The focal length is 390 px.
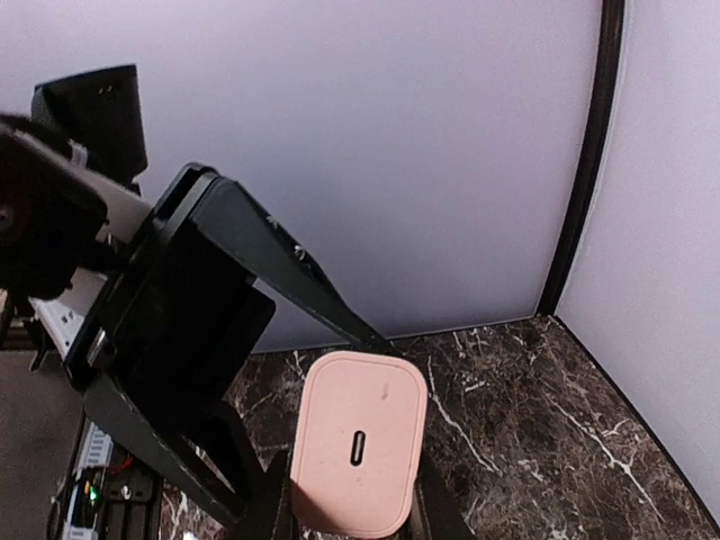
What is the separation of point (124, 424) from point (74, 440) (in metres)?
0.491

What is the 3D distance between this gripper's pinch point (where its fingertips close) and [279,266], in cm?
5.9

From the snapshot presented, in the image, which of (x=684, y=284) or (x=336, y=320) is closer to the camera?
(x=336, y=320)

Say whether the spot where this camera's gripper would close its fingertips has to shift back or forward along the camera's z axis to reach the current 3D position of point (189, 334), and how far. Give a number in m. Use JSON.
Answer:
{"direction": "forward", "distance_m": 0.043}

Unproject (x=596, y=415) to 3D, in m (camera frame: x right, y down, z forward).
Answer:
(0.387, 0.226, 0.490)

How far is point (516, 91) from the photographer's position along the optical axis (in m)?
0.517

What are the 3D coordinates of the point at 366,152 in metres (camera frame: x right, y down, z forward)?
(0.024, -0.167, 0.526)

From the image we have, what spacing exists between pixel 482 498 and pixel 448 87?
549 millimetres

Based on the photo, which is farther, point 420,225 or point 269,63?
point 420,225

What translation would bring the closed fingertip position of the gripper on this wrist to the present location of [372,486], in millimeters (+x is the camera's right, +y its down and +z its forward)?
(5, -6, -19)

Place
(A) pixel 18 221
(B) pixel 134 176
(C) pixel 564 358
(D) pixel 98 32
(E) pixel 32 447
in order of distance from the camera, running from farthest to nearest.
1. (C) pixel 564 358
2. (E) pixel 32 447
3. (D) pixel 98 32
4. (B) pixel 134 176
5. (A) pixel 18 221

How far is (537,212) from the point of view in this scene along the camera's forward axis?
0.643 metres

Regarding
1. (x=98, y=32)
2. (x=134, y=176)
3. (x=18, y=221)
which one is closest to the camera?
(x=18, y=221)

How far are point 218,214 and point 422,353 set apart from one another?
0.553 metres

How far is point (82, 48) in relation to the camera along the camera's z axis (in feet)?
1.189

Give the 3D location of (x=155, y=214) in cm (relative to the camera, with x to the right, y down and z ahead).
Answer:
(-7.0, -2.1, 12.8)

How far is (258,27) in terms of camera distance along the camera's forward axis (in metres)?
0.408

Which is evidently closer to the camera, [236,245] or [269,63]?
[236,245]

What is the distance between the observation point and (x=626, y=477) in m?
0.389

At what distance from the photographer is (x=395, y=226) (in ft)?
1.959

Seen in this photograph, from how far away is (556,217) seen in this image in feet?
2.163

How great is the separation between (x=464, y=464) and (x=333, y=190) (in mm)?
416

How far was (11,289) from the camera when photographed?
7.4 centimetres

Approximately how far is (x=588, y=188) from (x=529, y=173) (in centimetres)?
13.3

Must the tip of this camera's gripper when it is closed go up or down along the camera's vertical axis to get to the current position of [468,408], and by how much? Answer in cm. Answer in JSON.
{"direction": "down", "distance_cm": 14.9}

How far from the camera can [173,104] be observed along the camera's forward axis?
435 mm

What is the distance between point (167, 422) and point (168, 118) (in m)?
0.454
